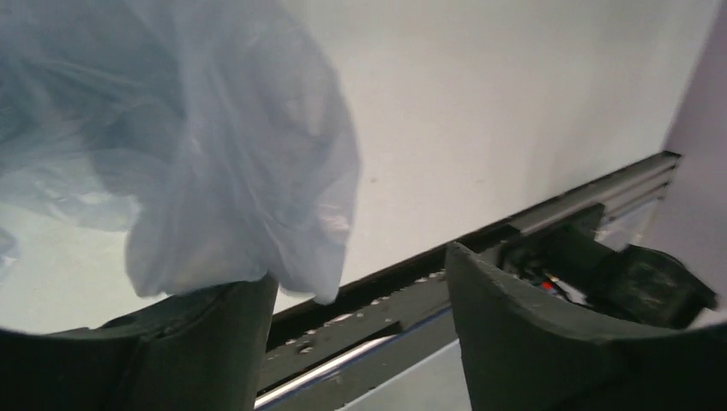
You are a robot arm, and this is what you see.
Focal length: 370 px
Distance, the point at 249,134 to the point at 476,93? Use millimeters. About 183 mm.
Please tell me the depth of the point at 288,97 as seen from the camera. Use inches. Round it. Depth: 8 in.
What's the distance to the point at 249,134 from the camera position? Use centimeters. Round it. It's about 20 cm away.
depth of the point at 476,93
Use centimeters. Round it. About 29 cm from the camera.
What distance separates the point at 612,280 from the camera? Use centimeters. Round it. The camera is 38 cm from the point at 612,280.
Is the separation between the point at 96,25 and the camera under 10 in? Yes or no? Yes.
